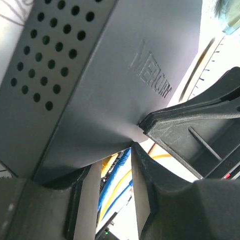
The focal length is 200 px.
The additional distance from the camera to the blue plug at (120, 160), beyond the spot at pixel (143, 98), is 77 millimeters.
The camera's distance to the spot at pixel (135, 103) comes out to 102 millimeters.
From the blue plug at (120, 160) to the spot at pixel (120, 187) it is 227 millimeters.
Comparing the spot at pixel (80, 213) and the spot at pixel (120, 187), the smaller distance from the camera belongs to the spot at pixel (80, 213).
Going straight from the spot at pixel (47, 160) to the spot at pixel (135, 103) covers 58 millimeters.
